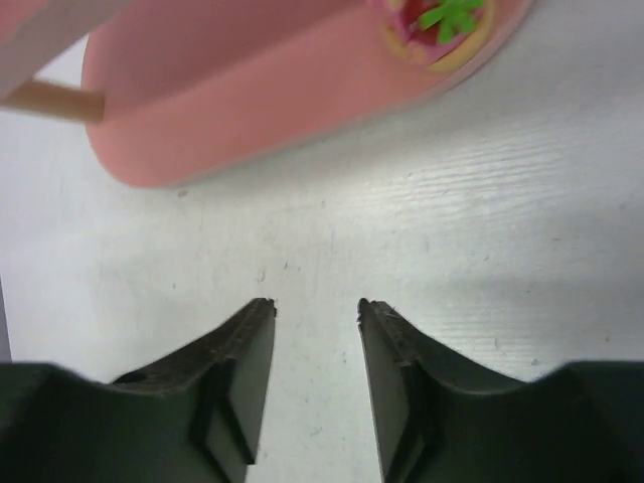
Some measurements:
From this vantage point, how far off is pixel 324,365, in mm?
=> 293 millimetres.
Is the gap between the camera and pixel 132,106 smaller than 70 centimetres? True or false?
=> True.
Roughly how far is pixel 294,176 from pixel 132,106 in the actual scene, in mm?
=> 167 millimetres.
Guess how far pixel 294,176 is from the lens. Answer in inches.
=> 11.6 inches.
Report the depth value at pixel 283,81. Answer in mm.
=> 261 millimetres.
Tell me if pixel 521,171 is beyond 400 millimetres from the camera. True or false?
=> False.
